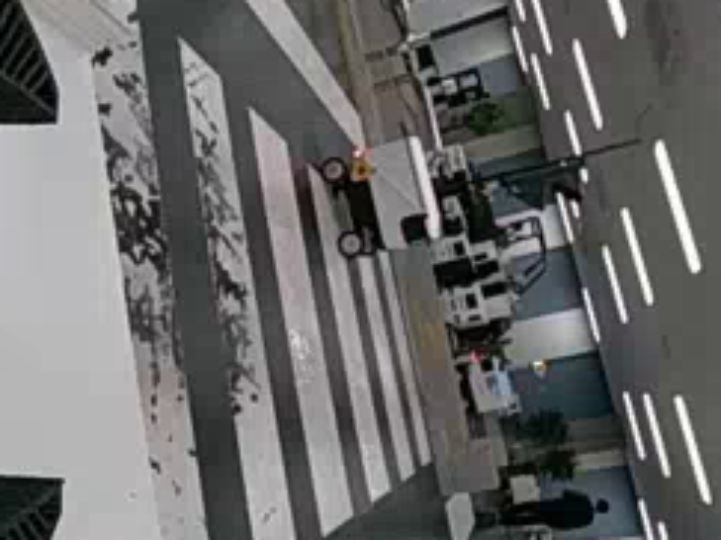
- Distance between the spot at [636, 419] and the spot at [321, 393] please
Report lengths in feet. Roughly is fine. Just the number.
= 31
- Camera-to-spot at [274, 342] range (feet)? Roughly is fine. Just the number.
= 10
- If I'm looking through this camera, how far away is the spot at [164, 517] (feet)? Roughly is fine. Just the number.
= 6
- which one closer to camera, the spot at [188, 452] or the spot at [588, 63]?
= spot at [188, 452]
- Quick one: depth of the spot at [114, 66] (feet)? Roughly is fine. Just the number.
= 7
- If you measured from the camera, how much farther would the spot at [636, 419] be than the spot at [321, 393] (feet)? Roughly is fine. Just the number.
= 26
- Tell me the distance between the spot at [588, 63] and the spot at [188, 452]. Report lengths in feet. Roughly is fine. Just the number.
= 27
